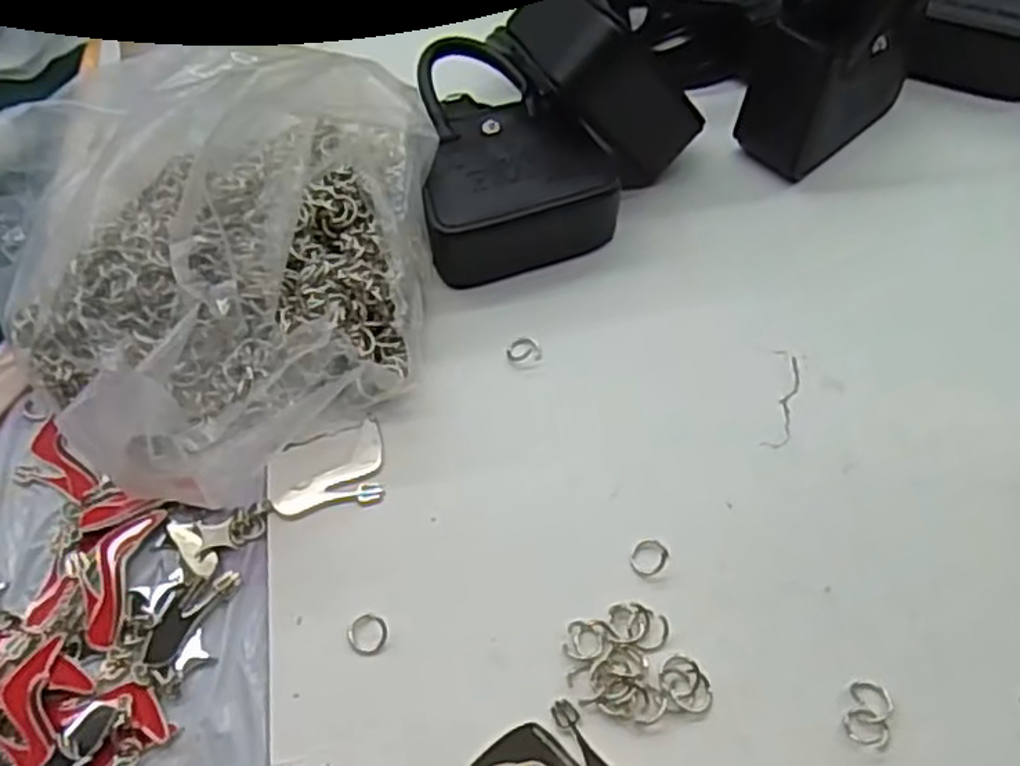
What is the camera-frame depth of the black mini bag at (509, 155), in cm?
35.5
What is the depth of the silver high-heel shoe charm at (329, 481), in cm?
30.3
